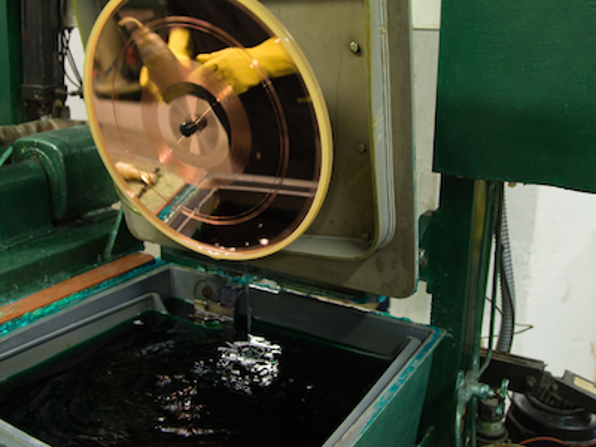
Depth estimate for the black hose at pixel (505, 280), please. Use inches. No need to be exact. It's 40 inches away.
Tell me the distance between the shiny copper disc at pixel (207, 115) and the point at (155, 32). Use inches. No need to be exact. Roughly 4 inches in a straight line.
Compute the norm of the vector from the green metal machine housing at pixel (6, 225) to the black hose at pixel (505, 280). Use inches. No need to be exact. About 30 inches apart.
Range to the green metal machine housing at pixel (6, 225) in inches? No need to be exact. Looks like 45 inches.
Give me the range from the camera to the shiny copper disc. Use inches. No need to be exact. Maybe 31 inches.
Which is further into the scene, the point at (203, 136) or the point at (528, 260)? I'd go with the point at (528, 260).
